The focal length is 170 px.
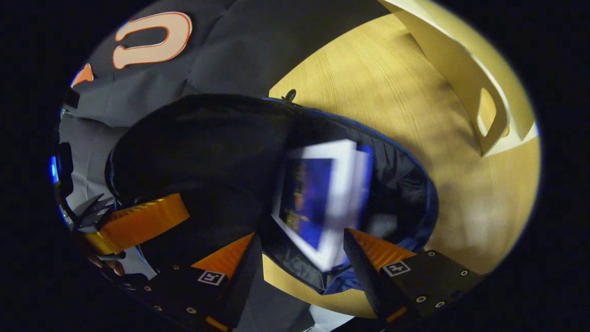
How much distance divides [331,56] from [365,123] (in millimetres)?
272

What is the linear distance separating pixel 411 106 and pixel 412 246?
0.753ft

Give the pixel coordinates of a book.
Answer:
(317, 200)

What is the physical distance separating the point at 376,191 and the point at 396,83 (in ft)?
0.706

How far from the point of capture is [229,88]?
51.7 centimetres

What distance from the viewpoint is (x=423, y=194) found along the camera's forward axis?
15.5 cm

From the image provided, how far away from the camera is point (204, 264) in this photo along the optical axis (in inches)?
3.09

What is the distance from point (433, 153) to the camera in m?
0.168

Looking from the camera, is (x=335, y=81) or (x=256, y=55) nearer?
(x=335, y=81)

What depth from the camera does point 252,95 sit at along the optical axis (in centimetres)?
58.7

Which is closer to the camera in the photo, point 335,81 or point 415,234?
point 415,234

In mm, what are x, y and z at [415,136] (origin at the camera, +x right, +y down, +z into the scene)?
(177, -48, 193)

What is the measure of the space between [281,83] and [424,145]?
0.519 m

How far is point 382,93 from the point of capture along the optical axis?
239mm

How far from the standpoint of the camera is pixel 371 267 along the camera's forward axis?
7.6cm

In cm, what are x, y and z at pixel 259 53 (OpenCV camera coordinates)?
(-10.7, -38.4, 38.1)

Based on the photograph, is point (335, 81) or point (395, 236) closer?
point (395, 236)

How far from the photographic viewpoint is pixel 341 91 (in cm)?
31.8
